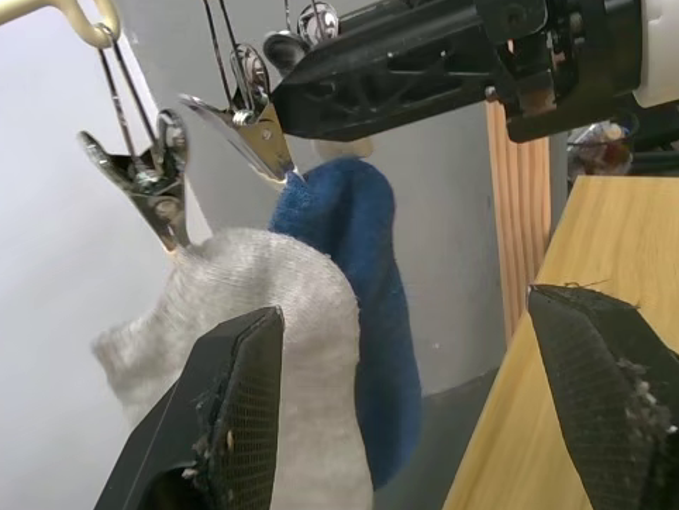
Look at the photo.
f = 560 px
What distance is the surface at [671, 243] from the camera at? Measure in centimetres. The surface at [671, 243] sits 41.1 cm from the camera.
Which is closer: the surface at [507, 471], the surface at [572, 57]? In the depth comparison of the surface at [507, 471] and the surface at [572, 57], the closer one is the surface at [572, 57].
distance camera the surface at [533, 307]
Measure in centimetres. The photo places the surface at [533, 307] at a depth of 10.4 cm.
